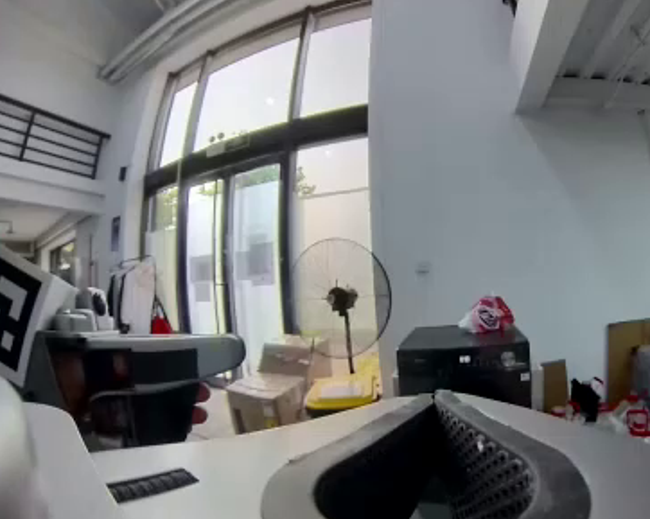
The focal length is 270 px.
Input: How far is pixel (212,83) from where the picture was taken? Reply in plain English.
Output: Pixel (212,83) has a depth from the camera of 3.72 m.
Input: How far is pixel (340,148) from where the picture was taken? Reply in plain English.
Output: Pixel (340,148) has a depth from the camera of 2.63 m.
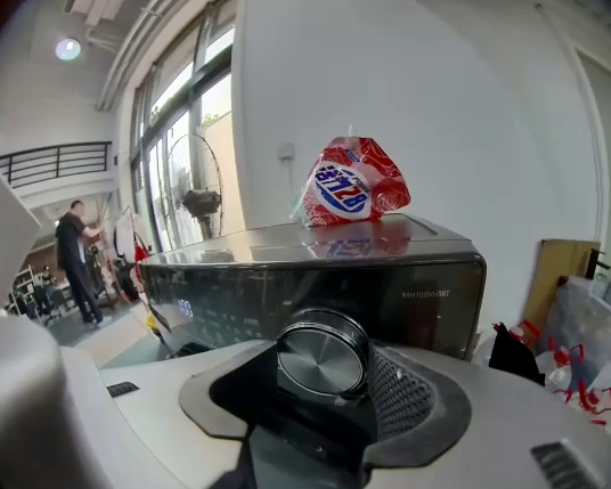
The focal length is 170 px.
Input: How far is pixel (331,312) from where the picture was taken? Reply in plain English.
Output: Pixel (331,312) has a depth from the camera of 0.10 m.
Input: How far is pixel (219,133) from where the picture was taken? Reply in plain English.
Output: Pixel (219,133) has a depth from the camera of 1.54 m.
